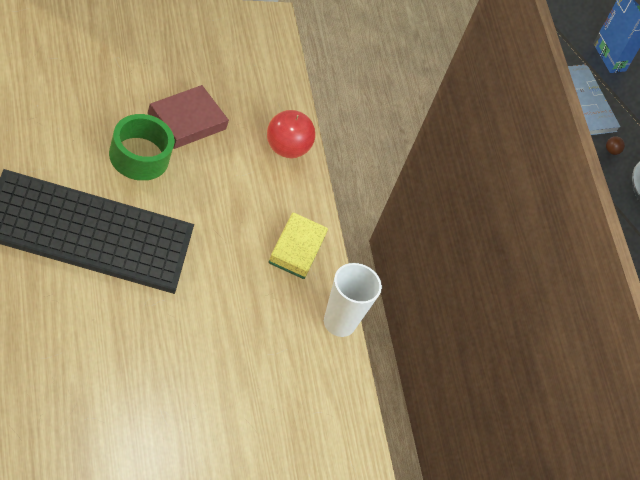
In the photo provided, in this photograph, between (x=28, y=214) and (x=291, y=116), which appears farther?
(x=291, y=116)

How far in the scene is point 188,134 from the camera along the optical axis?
263.4 centimetres

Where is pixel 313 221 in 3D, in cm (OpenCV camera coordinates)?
(-1.0, -2.9, 259.5)

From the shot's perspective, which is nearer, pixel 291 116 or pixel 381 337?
pixel 291 116

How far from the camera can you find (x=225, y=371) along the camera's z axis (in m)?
2.420

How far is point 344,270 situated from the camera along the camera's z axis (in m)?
2.457

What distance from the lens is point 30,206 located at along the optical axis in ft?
8.160

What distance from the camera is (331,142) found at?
371.8cm

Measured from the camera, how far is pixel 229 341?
2453mm

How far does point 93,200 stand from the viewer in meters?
2.522

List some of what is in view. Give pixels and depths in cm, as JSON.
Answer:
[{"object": "keyboard", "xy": [92, 231], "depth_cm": 248.8}]

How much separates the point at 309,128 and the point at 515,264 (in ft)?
1.489

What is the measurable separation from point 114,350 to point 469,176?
0.900m

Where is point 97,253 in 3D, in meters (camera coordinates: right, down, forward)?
(-0.330, 0.020, 2.467)

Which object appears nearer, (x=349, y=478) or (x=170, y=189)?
(x=349, y=478)

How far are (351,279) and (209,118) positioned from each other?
0.385 meters

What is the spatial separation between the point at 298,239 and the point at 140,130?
0.309 metres

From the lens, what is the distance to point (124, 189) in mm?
2571
